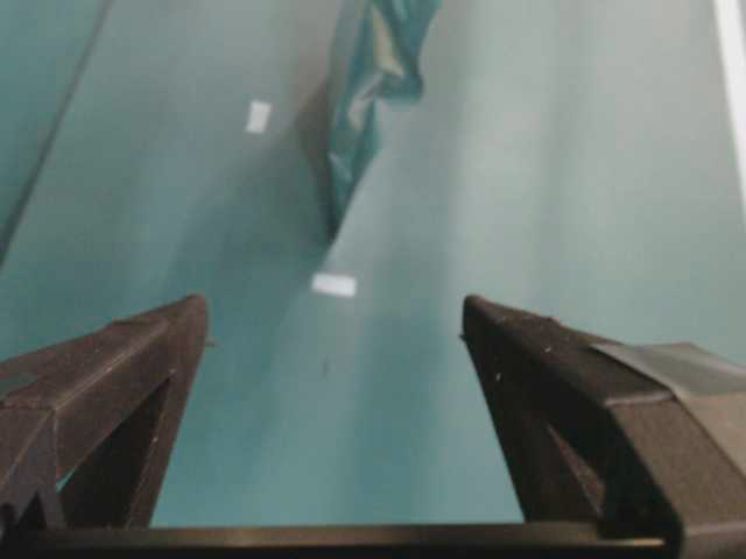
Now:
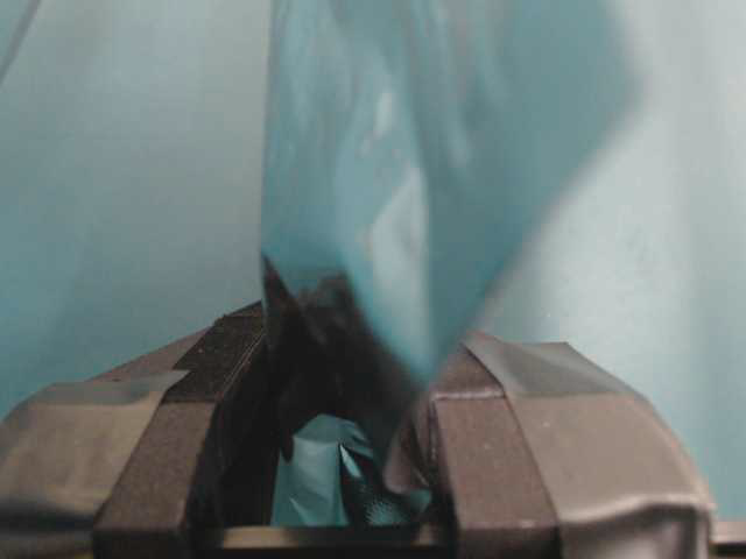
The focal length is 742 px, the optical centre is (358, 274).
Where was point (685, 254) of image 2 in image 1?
[552, 132]
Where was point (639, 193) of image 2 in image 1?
[532, 98]
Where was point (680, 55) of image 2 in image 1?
[567, 29]
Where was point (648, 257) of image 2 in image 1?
[532, 131]
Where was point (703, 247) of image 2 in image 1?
[562, 130]
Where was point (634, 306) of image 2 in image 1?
[520, 153]
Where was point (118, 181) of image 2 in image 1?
[254, 49]
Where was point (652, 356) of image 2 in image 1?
[525, 178]
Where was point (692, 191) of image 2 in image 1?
[562, 101]
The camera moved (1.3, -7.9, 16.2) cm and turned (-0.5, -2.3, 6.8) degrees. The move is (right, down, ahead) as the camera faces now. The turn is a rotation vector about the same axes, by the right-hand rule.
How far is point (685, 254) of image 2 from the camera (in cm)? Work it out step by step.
In image 1: (552, 132)
Lens distortion: small
With the camera's turn undone = (552, 132) rotated by (0.5, 2.3, -6.8) degrees = (566, 100)
Shift in y = 100 - 254 = -154 px
Pixels from centre = 100 - 274 = -174 px
Depth = (focal length * move down - pixels from centre * move ahead) / shift = (742 * (-7.9) - (-174) * 16.2) / (-154) = (-5861.8 - (-2818.8)) / (-154) = -3043 / (-154) = 19.8 cm
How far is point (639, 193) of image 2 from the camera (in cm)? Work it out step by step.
In image 1: (532, 98)
Lens distortion: small
With the camera's turn undone = (532, 98) rotated by (0.5, 2.3, -6.8) degrees = (541, 68)
Shift in y = 68 - 193 = -125 px
Pixels from centre = 68 - 274 = -206 px
Depth = (focal length * move down - pixels from centre * move ahead) / shift = (742 * (-7.9) - (-206) * 16.2) / (-125) = (-5861.8 - (-3337.2)) / (-125) = -2524.6 / (-125) = 20.2 cm
